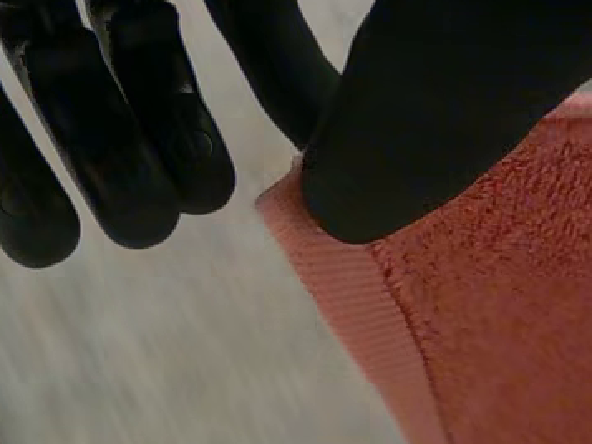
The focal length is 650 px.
<question>Please tell me the depth of pixel [92, 295] as seen from the camera.</question>
<answer>about 54.5 cm</answer>
<question>How far from the camera would you say pixel [320, 2] is?</question>
<answer>about 58.6 cm</answer>
<question>What's the camera's distance to pixel [15, 342]?</question>
<answer>about 53.5 cm</answer>
<question>From the viewpoint of this shot, is pixel [20, 406] under 34 cm away? Reply YES or NO.</question>
<answer>NO</answer>
<question>is the camera less than 23 cm away from pixel [314, 345]
Reply YES or NO.</question>
<answer>NO</answer>
